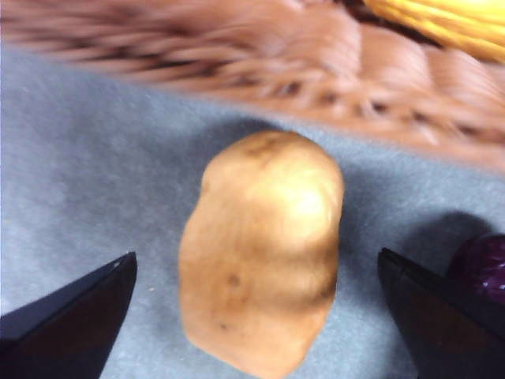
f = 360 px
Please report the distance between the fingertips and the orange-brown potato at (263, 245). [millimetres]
19 mm
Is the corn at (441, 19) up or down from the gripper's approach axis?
up
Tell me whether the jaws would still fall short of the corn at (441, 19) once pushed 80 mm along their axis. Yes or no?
no
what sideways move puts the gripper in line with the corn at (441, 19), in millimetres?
73 mm to the right
